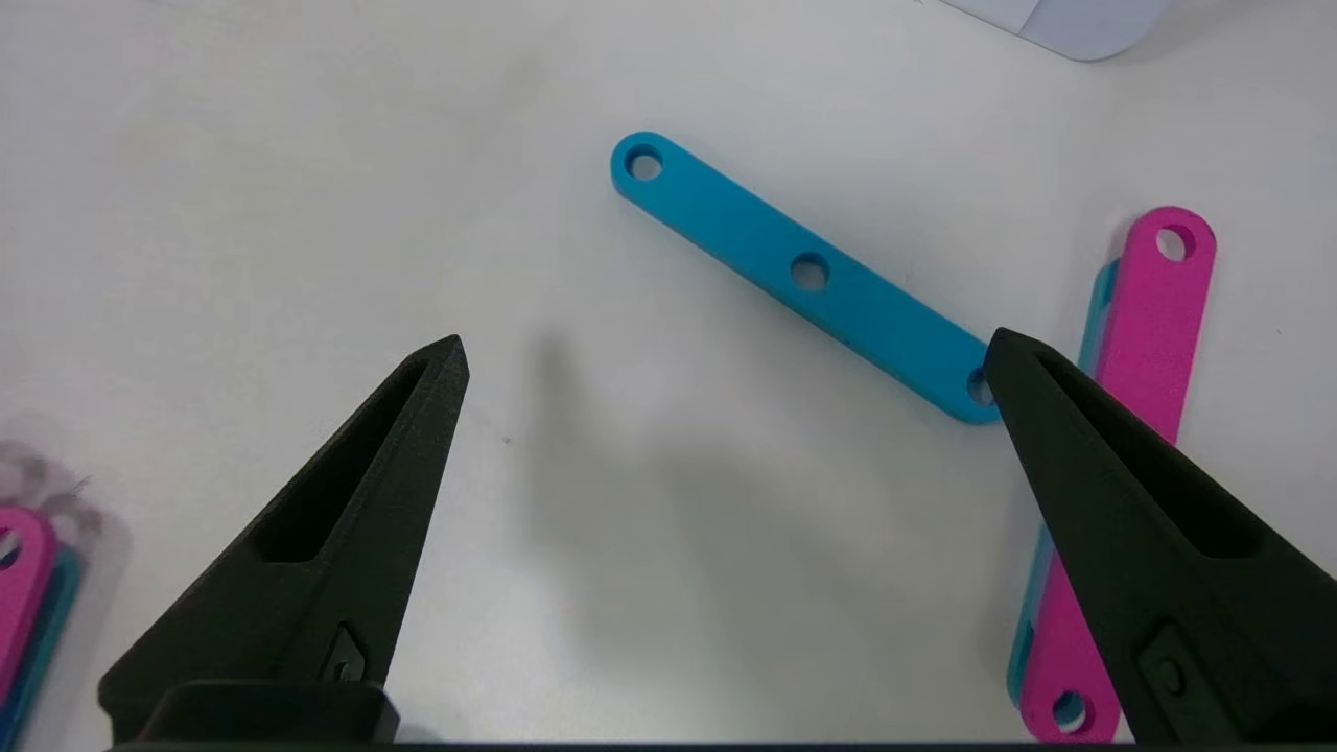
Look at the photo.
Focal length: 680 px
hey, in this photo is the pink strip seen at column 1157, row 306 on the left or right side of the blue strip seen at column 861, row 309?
right
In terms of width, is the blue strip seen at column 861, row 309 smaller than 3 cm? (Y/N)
Y
